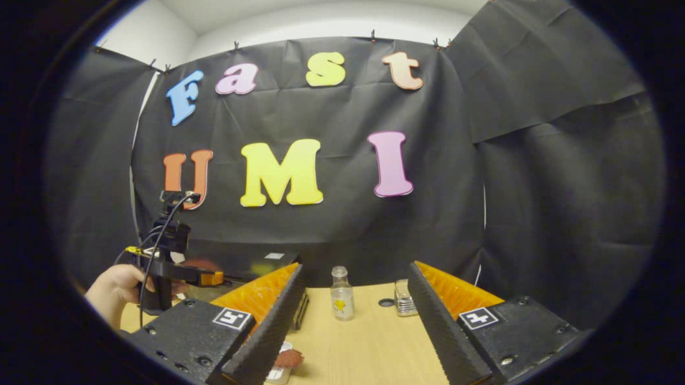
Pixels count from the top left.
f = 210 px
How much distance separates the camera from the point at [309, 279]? approx. 79.7 cm
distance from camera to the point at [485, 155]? approx. 75.2 cm
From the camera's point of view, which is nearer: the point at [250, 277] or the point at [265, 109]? the point at [250, 277]
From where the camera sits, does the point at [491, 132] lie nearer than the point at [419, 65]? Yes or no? yes
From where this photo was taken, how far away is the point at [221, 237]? approx. 79.3 cm
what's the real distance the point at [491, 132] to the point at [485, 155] approx. 12.1 cm
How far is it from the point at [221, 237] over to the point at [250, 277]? approx. 48.9 cm
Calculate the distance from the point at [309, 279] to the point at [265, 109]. approx. 86.8 cm
